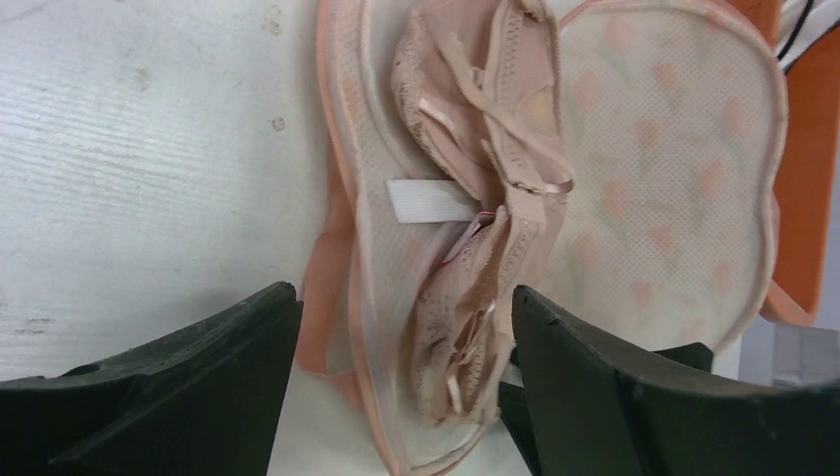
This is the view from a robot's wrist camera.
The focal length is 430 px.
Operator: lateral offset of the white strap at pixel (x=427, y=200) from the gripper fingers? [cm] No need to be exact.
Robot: 1 right
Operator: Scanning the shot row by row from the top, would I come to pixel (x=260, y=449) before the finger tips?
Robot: no
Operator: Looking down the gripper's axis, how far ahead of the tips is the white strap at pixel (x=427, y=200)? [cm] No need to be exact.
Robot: 7
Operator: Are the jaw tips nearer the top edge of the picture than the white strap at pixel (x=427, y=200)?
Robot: no
